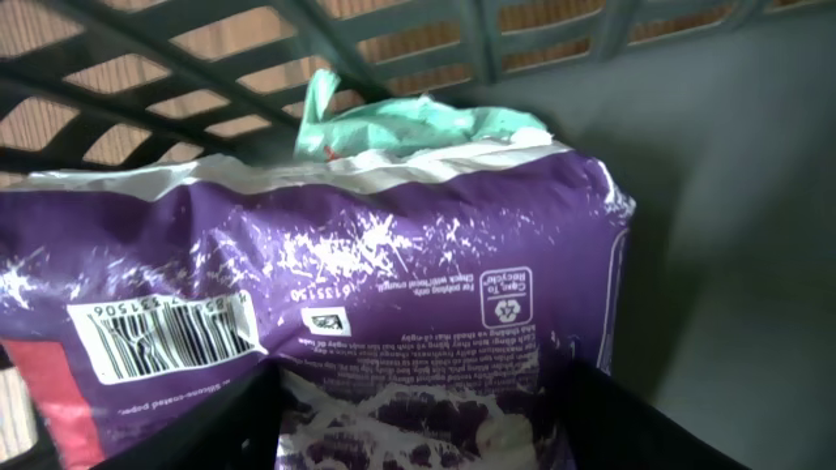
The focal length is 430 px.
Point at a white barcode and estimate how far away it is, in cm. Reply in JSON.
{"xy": [154, 334], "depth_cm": 8.5}
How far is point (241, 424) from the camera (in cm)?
7.8
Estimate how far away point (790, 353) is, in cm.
13.8
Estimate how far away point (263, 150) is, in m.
0.165
